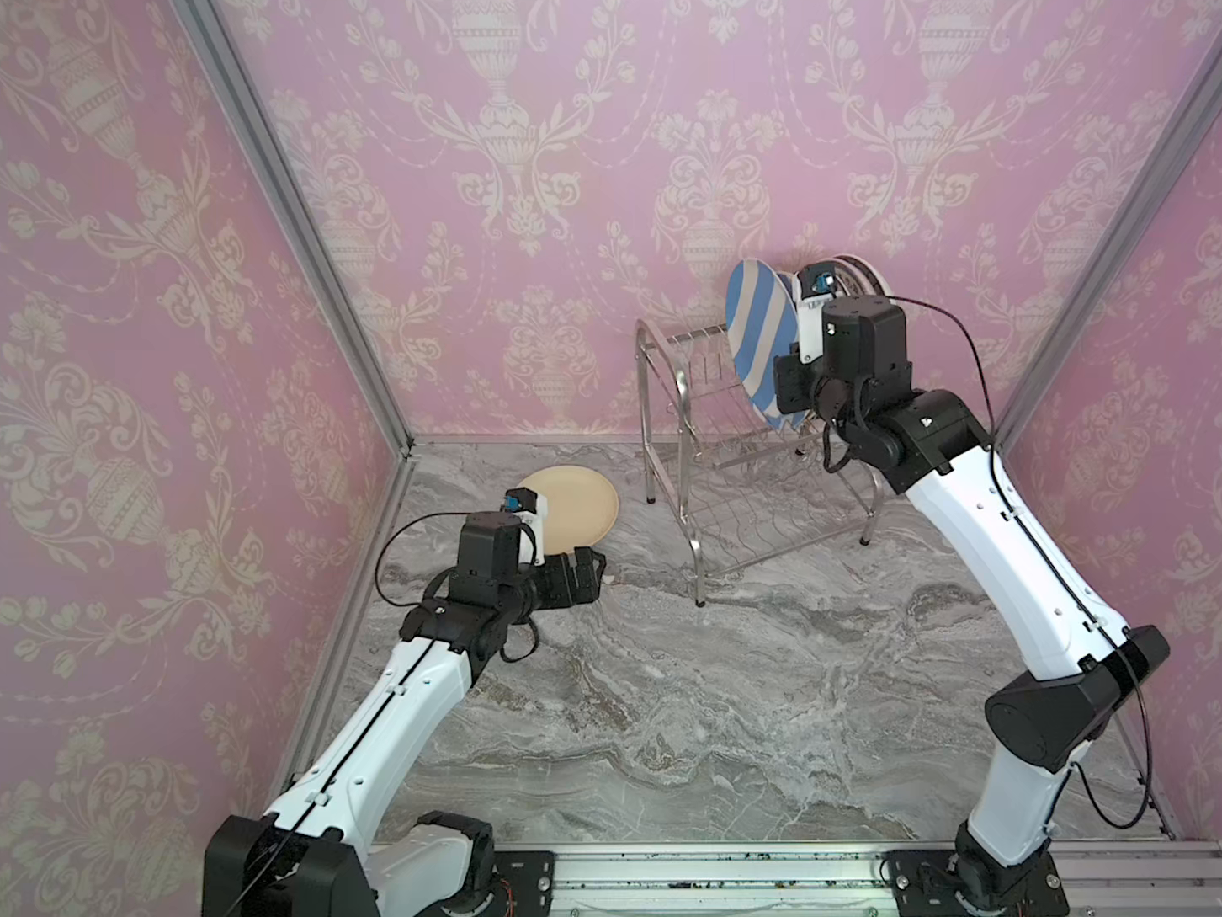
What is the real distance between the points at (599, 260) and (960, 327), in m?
0.590
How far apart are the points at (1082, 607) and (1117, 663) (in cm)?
4.3
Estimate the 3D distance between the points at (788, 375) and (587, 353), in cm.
55.5
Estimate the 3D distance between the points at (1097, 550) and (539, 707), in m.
0.909
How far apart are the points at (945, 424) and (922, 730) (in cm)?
54.8
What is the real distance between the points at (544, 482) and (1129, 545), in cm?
95.0
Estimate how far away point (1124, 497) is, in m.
0.956
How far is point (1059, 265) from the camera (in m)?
0.983
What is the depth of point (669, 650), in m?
0.952
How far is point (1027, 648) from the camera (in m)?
0.488
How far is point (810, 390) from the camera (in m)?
0.628
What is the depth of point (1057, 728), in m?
0.470
